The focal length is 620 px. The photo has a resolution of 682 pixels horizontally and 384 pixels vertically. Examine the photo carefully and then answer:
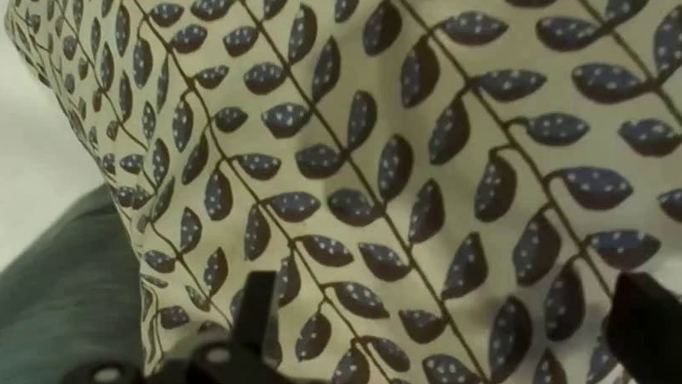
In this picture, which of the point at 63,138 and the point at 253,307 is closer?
the point at 253,307

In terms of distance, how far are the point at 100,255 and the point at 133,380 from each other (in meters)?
0.288

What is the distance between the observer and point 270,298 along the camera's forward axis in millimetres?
138

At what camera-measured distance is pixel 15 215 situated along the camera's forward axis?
0.479 m

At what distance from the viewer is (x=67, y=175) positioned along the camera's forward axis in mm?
470

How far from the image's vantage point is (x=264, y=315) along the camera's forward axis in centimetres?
13.0

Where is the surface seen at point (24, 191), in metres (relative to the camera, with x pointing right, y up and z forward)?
(-0.244, 0.000, 0.472)

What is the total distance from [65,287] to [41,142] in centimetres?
16.0

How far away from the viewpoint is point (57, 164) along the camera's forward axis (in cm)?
46.7

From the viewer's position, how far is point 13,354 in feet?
1.015

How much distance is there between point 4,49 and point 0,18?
2.1cm

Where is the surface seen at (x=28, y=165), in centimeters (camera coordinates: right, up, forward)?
(-23.7, 2.0, 46.5)

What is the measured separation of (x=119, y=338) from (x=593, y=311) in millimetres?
242

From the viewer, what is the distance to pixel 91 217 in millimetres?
410

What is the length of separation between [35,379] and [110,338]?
0.130ft

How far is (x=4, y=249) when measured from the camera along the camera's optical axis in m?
0.488

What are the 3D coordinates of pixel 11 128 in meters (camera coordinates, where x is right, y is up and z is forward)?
(-0.244, 0.047, 0.455)

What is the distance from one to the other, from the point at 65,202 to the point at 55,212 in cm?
1.2

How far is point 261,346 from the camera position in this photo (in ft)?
0.407
